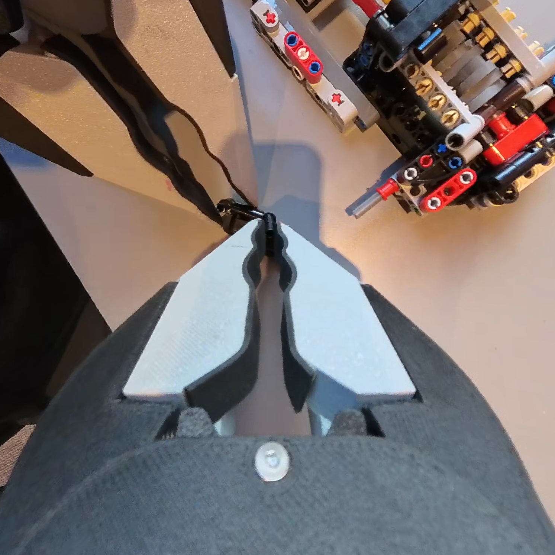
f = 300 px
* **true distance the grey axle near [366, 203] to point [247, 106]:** 8.2 centimeters
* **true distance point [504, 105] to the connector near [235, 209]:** 12.3 centimeters
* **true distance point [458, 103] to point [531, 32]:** 7.5 centimeters
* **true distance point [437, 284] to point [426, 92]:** 9.2 centimeters
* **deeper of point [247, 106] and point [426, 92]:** point [247, 106]
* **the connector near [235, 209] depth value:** 15.4 centimeters
